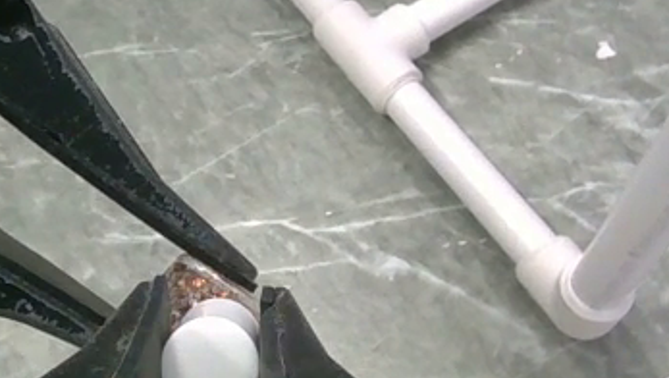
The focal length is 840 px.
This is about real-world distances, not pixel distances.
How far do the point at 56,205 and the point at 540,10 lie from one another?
31.8 cm

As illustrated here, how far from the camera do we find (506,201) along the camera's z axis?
0.444 metres

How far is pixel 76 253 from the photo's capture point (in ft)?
1.567

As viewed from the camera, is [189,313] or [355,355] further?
[355,355]

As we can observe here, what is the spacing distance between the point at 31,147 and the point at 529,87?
1.000 feet

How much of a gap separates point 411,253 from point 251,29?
0.181 meters

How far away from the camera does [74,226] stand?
48.5 centimetres

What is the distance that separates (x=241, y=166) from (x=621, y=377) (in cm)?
23.3

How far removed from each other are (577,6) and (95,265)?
32.8cm

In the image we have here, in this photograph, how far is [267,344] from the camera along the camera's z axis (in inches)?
4.47

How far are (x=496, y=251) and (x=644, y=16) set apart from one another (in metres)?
0.177

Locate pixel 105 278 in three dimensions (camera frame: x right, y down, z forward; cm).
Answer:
(-13.3, 5.2, 47.0)

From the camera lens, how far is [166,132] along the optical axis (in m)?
0.508

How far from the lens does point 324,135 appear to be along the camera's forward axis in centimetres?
50.0

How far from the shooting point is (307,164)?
1.614ft

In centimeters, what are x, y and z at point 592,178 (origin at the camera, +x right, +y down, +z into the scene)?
(14.0, -0.6, 47.7)

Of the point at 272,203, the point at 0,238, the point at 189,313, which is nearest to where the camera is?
the point at 189,313

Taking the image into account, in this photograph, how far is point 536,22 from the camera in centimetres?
52.3

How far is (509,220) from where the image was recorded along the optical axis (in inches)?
17.36

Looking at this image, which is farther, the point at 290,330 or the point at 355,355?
the point at 355,355

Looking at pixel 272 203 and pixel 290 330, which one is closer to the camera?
pixel 290 330

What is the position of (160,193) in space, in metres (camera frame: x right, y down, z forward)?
(-0.034, 0.001, 0.159)

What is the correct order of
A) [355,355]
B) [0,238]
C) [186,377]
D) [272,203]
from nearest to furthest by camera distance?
[186,377] < [0,238] < [355,355] < [272,203]
